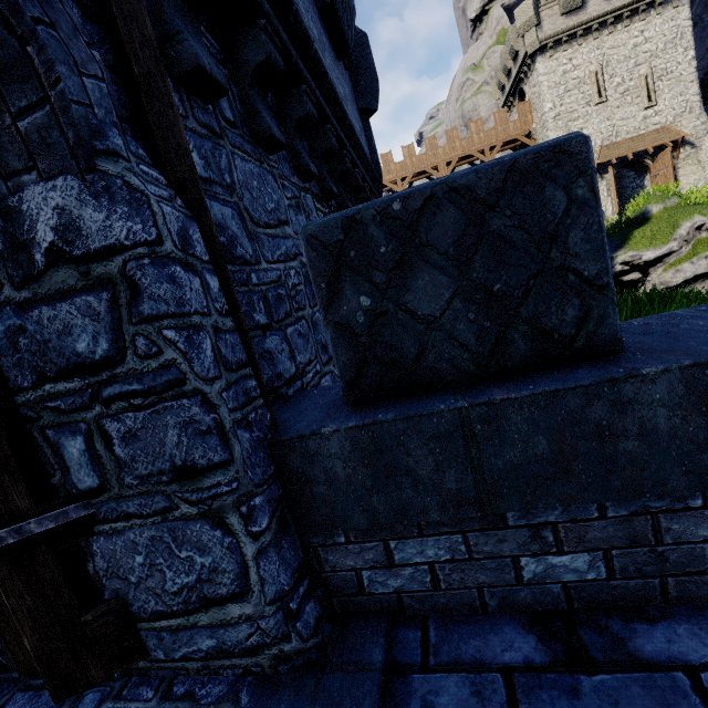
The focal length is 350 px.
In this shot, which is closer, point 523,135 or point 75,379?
point 75,379

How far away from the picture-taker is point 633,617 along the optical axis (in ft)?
4.98

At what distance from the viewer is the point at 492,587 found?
66.0 inches

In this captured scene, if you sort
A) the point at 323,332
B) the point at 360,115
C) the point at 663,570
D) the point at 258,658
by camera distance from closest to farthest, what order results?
the point at 663,570 < the point at 258,658 < the point at 323,332 < the point at 360,115

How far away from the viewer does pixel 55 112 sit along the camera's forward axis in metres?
1.26

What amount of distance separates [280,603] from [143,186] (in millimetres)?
1873

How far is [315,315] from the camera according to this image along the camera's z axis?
3.55 m

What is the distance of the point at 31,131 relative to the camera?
1293 mm

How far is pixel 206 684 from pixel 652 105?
126ft

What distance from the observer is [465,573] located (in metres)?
1.69

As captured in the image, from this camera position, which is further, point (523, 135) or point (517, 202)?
point (523, 135)

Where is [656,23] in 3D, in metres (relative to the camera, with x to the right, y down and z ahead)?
(21.39, -23.35, 25.03)

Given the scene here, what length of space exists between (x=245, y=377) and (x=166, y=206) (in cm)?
80

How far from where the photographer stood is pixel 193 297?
146 cm

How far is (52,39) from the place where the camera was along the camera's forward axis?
1.23 metres

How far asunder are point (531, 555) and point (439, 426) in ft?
2.41

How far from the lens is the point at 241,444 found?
1.55m

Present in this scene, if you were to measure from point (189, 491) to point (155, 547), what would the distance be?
1.21 feet

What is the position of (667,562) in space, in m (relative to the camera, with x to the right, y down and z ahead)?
(1.32, 0.88, 1.49)

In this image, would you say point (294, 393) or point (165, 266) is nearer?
point (165, 266)

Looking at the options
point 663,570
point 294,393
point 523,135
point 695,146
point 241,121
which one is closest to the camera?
point 663,570

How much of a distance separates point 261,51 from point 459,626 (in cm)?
412

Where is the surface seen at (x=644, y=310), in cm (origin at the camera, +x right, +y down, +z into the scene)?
(620, -93, 756)
